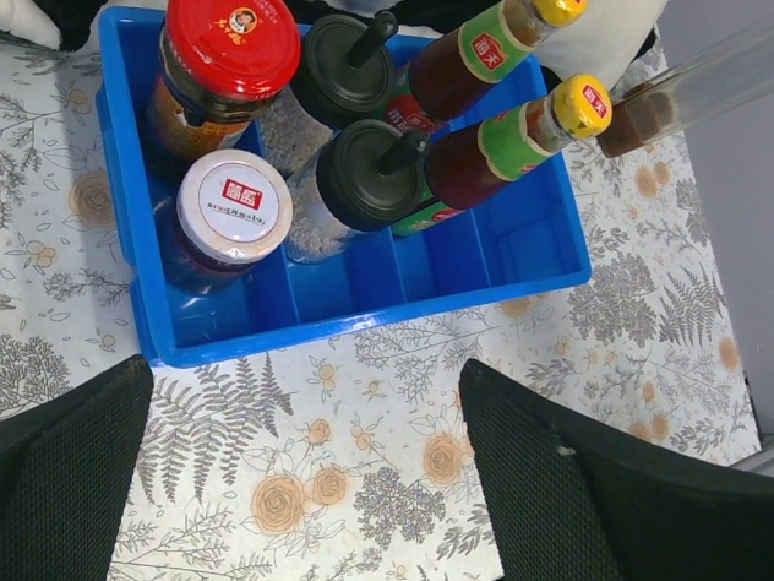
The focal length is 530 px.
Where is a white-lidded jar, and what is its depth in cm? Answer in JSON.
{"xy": [234, 208], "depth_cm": 27.6}
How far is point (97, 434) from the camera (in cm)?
11.0
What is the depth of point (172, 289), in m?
0.35
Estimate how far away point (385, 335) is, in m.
0.43
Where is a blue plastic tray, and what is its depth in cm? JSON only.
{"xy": [505, 251], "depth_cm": 48.2}
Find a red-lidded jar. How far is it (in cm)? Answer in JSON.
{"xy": [230, 42], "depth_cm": 24.4}
